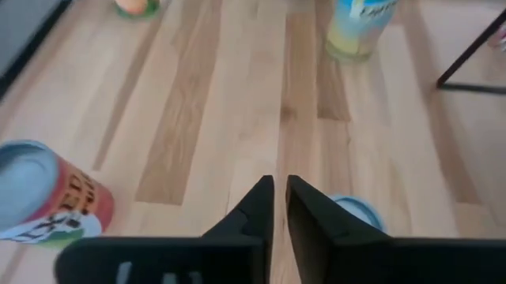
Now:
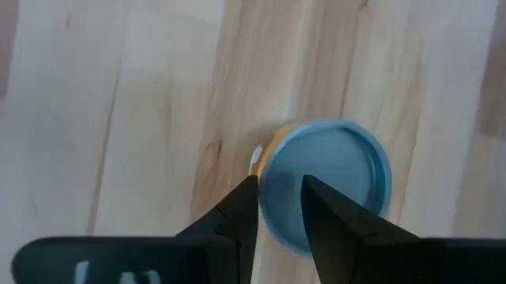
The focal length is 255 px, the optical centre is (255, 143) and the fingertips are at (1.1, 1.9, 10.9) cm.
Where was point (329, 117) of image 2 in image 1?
[344, 193]
